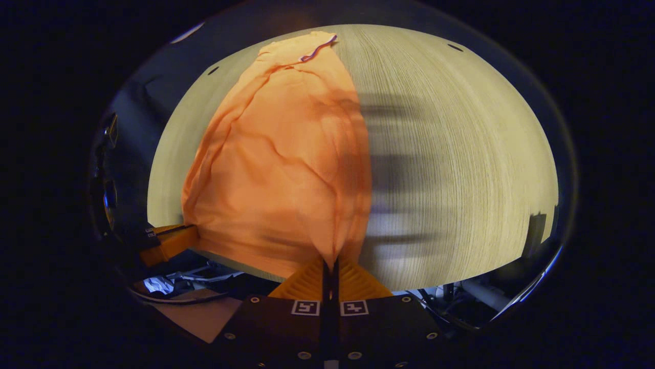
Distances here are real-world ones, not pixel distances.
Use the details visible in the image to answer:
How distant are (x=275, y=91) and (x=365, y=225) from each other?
23.3 cm

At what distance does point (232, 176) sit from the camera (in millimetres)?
180

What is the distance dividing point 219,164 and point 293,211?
13.5 centimetres

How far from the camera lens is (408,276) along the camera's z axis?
0.421 feet

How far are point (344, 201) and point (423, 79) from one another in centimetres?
22.6

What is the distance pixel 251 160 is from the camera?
0.177 m

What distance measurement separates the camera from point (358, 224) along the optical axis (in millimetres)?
144

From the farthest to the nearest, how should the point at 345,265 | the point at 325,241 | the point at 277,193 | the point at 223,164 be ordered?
the point at 223,164, the point at 277,193, the point at 325,241, the point at 345,265

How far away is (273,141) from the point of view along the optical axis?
0.176 metres

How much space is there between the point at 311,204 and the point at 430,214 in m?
0.115

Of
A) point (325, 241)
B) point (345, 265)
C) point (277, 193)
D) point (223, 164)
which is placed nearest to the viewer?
point (345, 265)

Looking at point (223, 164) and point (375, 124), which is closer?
point (375, 124)

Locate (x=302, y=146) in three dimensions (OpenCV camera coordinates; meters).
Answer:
(-0.027, -0.050, 0.165)

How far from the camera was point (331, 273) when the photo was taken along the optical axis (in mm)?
113

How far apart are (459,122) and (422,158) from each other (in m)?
0.085

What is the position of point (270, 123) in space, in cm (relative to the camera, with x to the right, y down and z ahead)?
(-7.1, -9.1, 18.1)

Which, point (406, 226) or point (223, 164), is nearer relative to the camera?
point (406, 226)

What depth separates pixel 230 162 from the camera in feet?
0.604

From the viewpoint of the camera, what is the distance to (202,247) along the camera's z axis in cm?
18.0

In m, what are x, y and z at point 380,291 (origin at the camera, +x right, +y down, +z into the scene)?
(0.034, 0.074, 0.082)

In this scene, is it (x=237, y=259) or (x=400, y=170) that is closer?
(x=400, y=170)

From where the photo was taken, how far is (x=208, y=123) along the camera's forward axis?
225 mm

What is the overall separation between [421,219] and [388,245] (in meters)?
0.043
